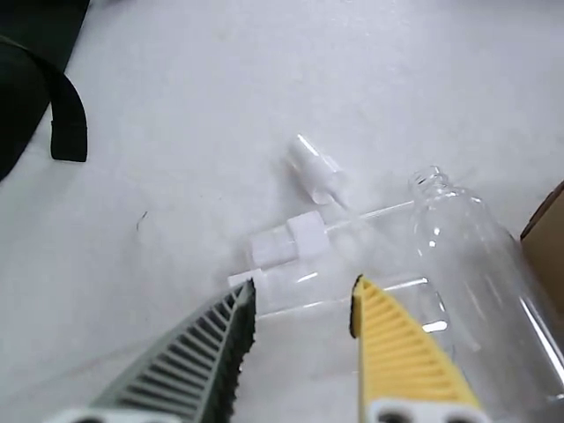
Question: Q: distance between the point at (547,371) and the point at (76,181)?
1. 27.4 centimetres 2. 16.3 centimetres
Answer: 1

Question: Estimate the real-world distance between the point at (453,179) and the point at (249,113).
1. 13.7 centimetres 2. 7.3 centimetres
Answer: 1

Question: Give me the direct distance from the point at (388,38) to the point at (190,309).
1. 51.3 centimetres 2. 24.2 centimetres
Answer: 2

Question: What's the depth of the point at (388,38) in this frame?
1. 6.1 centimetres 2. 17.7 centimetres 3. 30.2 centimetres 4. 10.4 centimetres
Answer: 3

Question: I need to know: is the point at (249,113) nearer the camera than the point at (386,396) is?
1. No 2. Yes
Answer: 1

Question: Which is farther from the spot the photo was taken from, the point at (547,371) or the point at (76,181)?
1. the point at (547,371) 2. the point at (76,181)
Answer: 2

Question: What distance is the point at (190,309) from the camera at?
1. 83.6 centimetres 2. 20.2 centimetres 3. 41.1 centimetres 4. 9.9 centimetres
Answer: 2

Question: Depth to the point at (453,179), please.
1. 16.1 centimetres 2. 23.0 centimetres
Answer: 2

